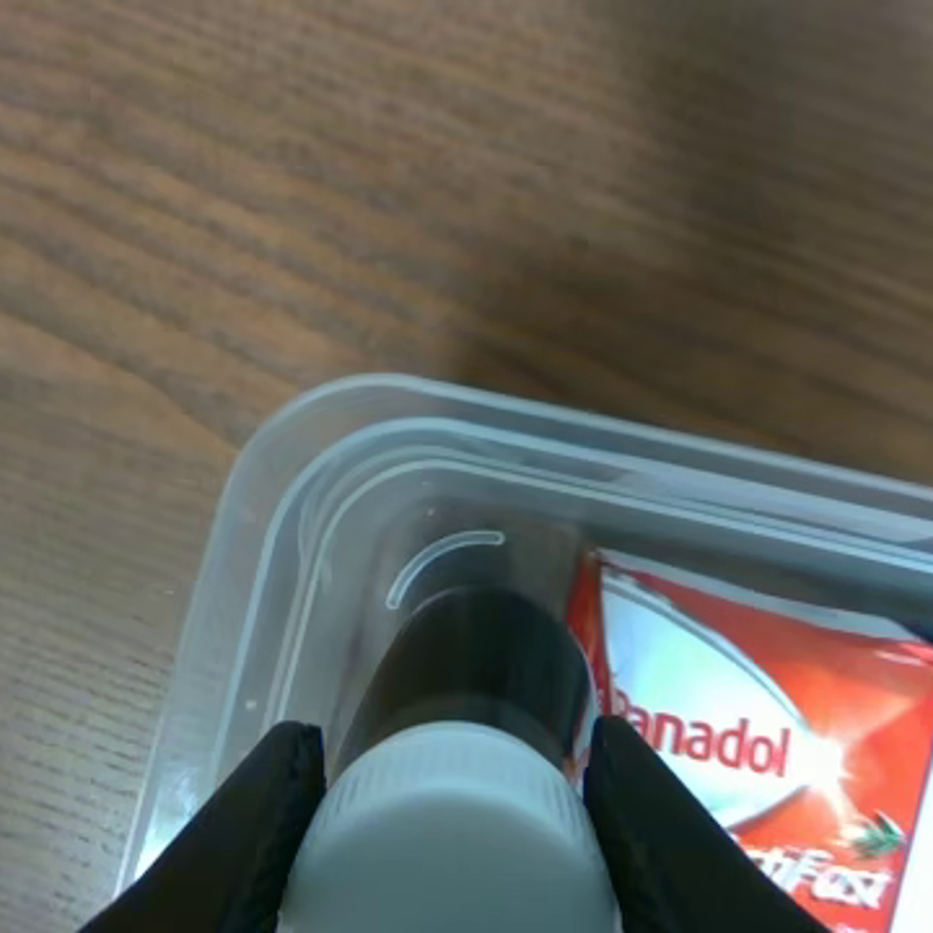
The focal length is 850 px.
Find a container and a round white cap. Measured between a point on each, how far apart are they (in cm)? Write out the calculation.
Container: at (413, 488), depth ≈ 19.1 cm
Round white cap: at (449, 846), depth ≈ 6.9 cm
Difference in the image plane ≈ 2.7 cm
Depth difference = 19.1 - 6.9 = 12.2 cm
Straight-line distance = √(difference in the image plane² + depth difference²) = √(2.7² + 12.2²) = 12.5 cm
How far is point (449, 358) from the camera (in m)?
0.202
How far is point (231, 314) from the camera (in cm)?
20.3
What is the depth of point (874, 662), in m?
0.162
